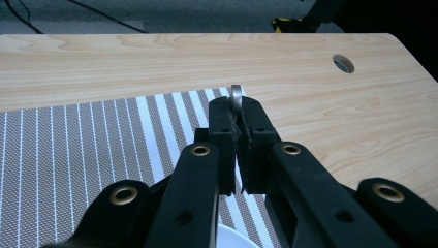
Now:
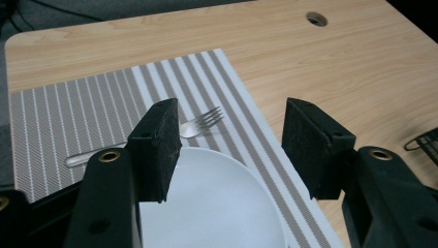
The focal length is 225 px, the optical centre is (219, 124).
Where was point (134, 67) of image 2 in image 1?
[140, 98]
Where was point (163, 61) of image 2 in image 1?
[175, 94]
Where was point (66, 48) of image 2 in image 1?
[59, 61]
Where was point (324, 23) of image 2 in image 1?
[351, 69]
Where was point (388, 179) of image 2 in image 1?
on the gripper
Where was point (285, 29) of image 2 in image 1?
[311, 71]
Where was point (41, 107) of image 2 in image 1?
[13, 140]
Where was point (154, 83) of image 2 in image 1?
[161, 121]
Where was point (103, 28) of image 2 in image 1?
[109, 42]
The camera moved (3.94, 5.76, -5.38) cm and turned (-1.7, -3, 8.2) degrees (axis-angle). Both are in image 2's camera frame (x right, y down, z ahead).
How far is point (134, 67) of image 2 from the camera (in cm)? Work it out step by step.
Same point in image 1: (140, 98)
Lens distortion: small
With the camera's turn undone = (140, 98) rotated by (1.7, 3, -8.2) degrees = (149, 102)
Parallax in y = 102 − 67 = 35 px
Pixels from centre = 102 − 124 = -22 px
Depth = (focal length × move down − pixels from centre × move ahead) / parallax = (225 × 5.76 − (-22) × (-5.38)) / 35 = (1296 − 118.36) / 35 = 1177.64 / 35 = 33.6 cm
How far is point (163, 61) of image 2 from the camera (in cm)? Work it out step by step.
Same point in image 1: (175, 94)
Lens distortion: small
With the camera's turn undone = (175, 94) rotated by (1.7, 3, -8.2) degrees = (183, 93)
Parallax in y = 93 − 61 = 32 px
Pixels from centre = 93 − 124 = -31 px
Depth = (focal length × move down − pixels from centre × move ahead) / parallax = (225 × 5.76 − (-31) × (-5.38)) / 32 = (1296 − 166.78) / 32 = 1129.22 / 32 = 35.3 cm
